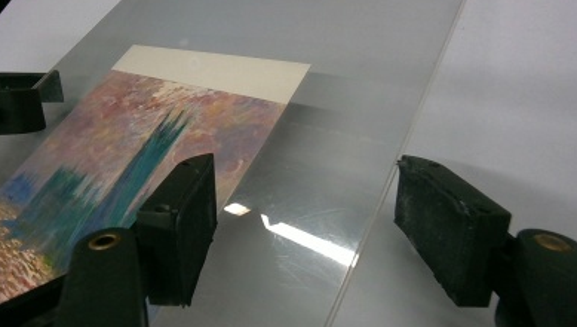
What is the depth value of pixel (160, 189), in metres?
The depth of pixel (160, 189) is 0.08 metres.

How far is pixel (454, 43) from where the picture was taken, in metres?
The distance between the lens and pixel (454, 43) is 0.14 metres.

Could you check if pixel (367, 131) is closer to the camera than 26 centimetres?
yes

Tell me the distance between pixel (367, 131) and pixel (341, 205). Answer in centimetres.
Taking depth into account, pixel (367, 131) and pixel (341, 205) are 3 centimetres apart.

